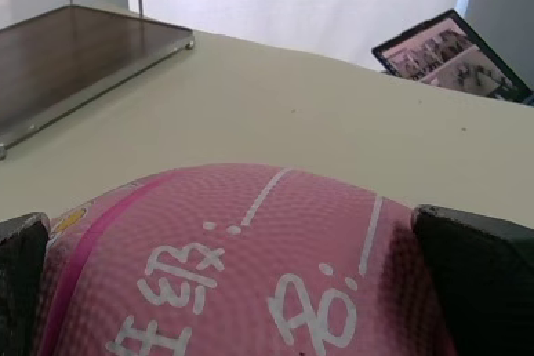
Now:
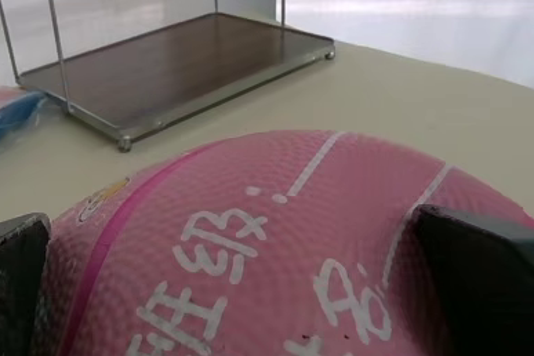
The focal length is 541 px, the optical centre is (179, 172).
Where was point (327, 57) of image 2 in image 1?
[187, 47]
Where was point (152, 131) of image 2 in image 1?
[26, 136]
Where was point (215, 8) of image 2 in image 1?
[70, 0]
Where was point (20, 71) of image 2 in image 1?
out of view
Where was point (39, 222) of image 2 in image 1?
on the gripper
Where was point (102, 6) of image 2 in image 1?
out of view
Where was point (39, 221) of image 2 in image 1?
on the gripper
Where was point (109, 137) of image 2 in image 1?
out of view
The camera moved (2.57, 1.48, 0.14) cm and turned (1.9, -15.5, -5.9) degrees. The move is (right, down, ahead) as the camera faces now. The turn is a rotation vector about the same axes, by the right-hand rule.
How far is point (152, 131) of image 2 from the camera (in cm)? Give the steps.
Same point in image 1: (26, 136)
Lens distortion: small
With the camera's turn undone = (26, 136) rotated by (-1.9, 15.5, 5.9) degrees = (180, 148)
Parallax in x = 180 - 152 = 28 px
Pixels from centre = 180 - 179 = 1 px
Depth = (focal length * move right - pixels from centre * move ahead) / parallax = (541 * 2.57 - 1 * 0.14) / 28 = (1390.37 - 0.14) / 28 = 1390.23 / 28 = 49.7 cm
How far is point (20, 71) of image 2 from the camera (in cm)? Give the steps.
Same point in image 1: out of view, so can't triangulate
Depth by eye: about 71.0 cm
